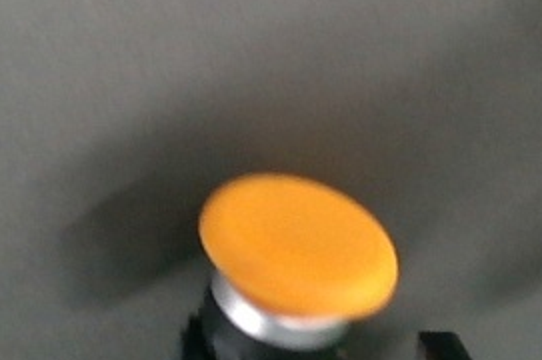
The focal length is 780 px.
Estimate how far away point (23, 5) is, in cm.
15.4
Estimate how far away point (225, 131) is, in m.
0.16
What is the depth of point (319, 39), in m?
0.16
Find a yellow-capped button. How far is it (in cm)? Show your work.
Position in the image: (297, 245)
Endpoints: (203, 241), (395, 250)
Size in pixels = sqrt((395 - 203)^2 + (250 - 241)^2) = 192 px
Real size ≈ 3.7 cm
Distance from the camera = focal length * real size / size in pixels = 780 * 3.7 / 192 = 15.0 cm
